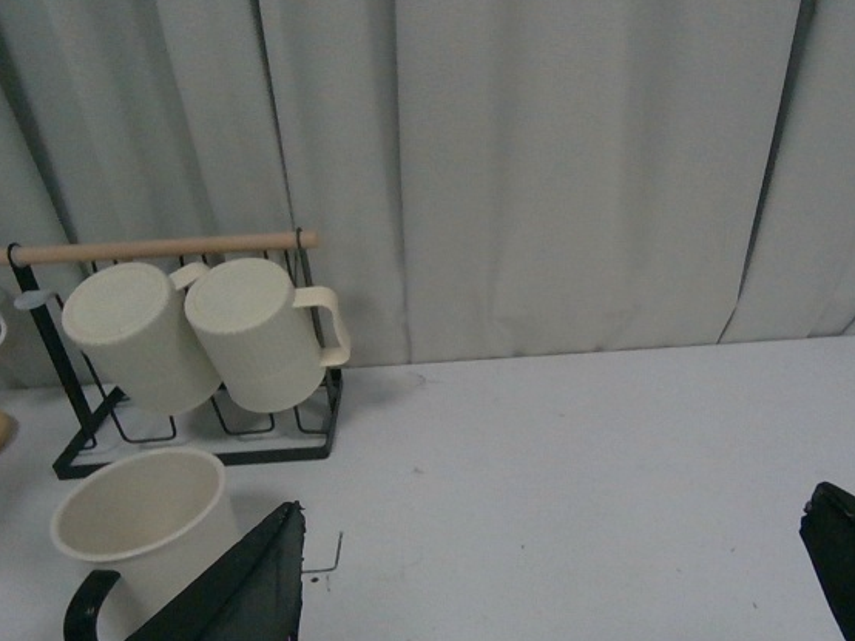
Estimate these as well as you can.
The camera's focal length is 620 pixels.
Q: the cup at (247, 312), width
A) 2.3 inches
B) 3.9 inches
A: B
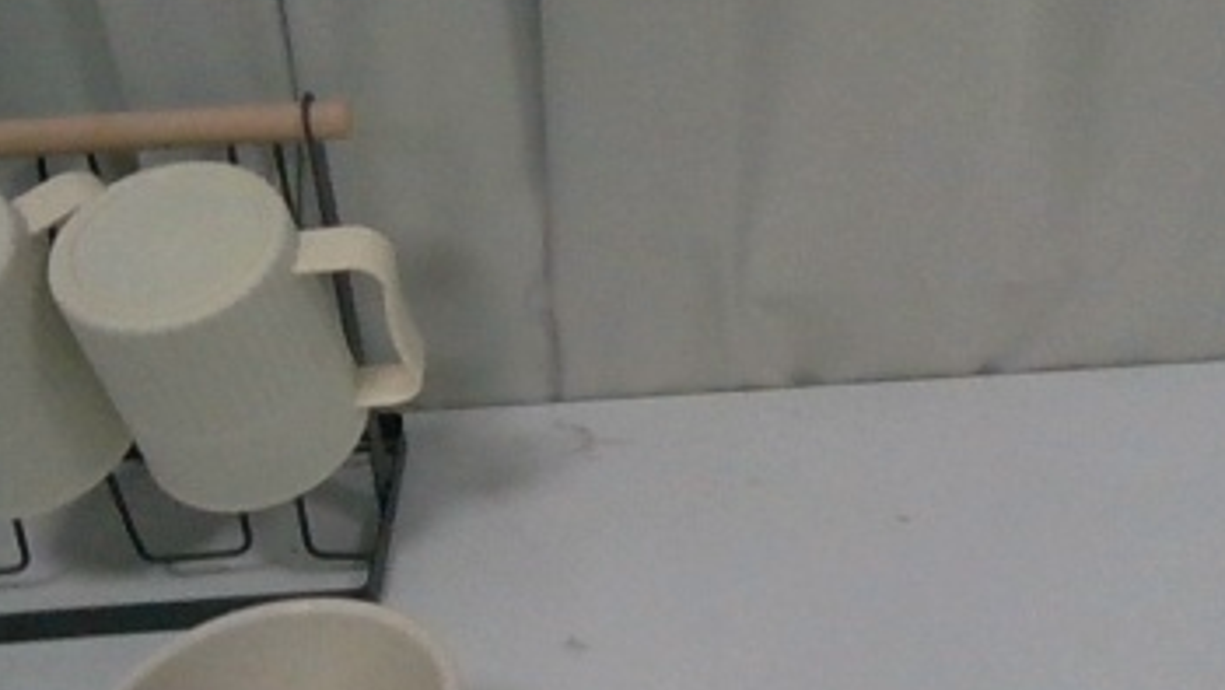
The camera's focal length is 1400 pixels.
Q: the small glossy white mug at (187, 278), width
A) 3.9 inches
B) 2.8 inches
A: A
